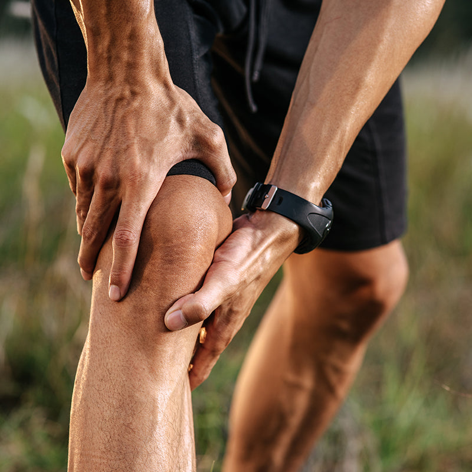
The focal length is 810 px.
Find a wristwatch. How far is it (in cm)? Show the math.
Location: (293, 212)
Opposite edges: (249, 190), (328, 231)
Size in the image = sqrt((328 - 249)^2 + (231 - 190)^2) = 89 px
Actual size: about 7.2 cm
Distance from the camera = focal length * actual size / size in the image = 810 * 7.2 / 89 = 65.5 cm
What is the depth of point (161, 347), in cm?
58.0
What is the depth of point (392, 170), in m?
0.852
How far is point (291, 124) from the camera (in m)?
0.668
